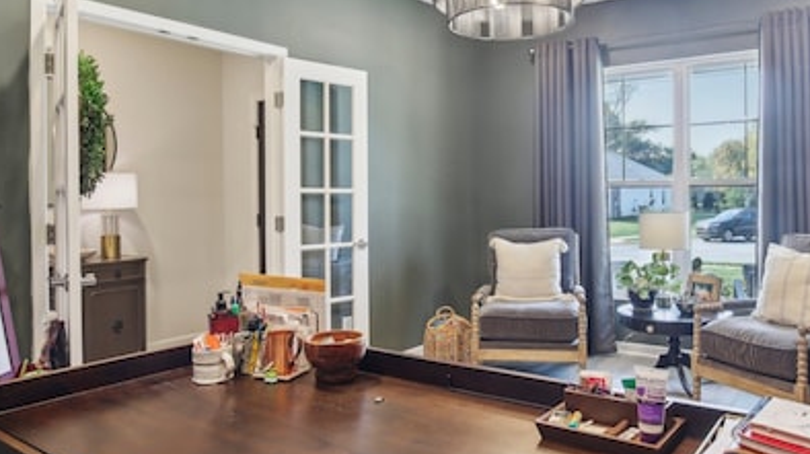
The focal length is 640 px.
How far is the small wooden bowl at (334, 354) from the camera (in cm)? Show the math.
Edge pixels: (304, 350), (365, 350)
Physical size ≈ 15.8 cm
Size in the image = 365 - 304 = 61 px
Depth = focal length · physical size / size in the image = 640 · 15.8 / 61 = 165.8 cm
